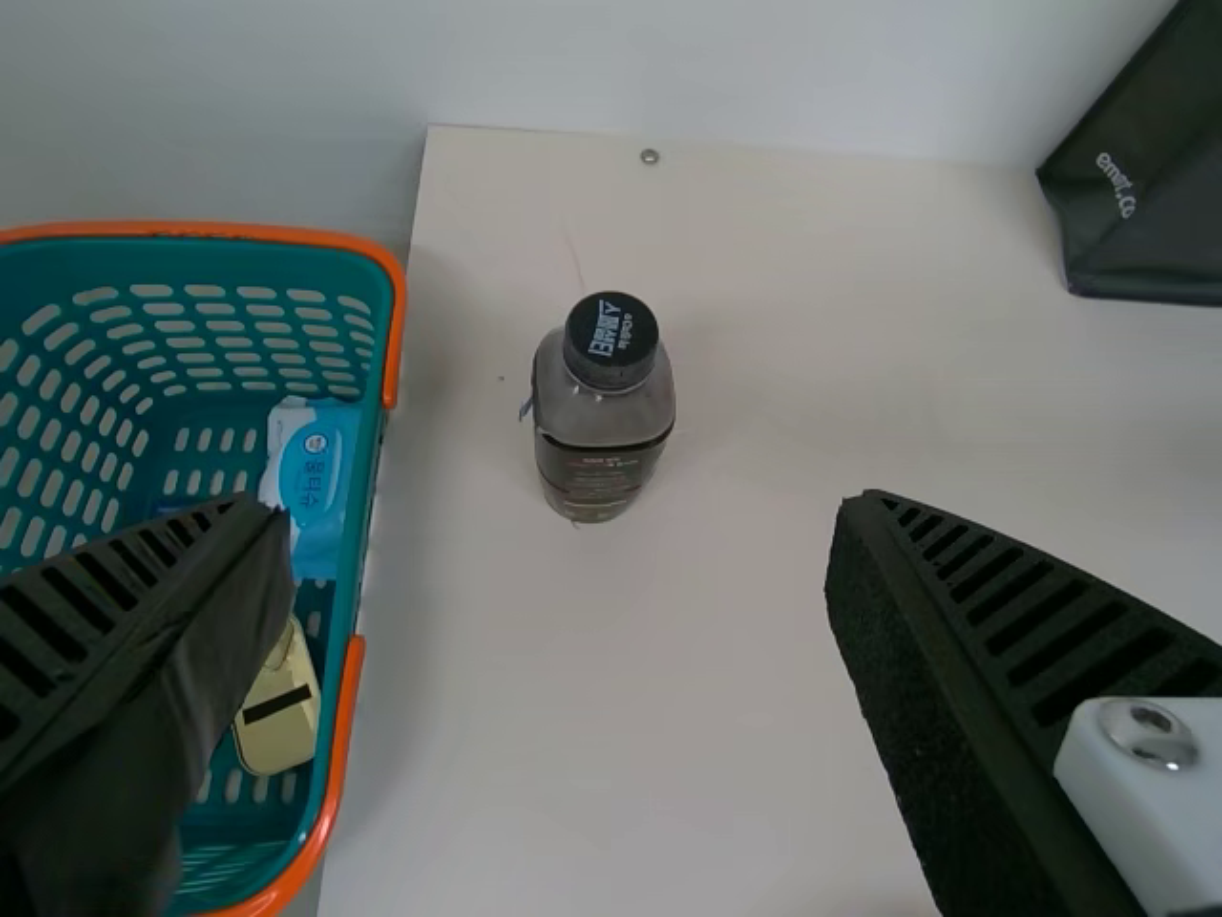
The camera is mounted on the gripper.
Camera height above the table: 16.9 inches
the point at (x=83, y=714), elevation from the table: 13.8 inches
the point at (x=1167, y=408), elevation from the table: 0.0 inches
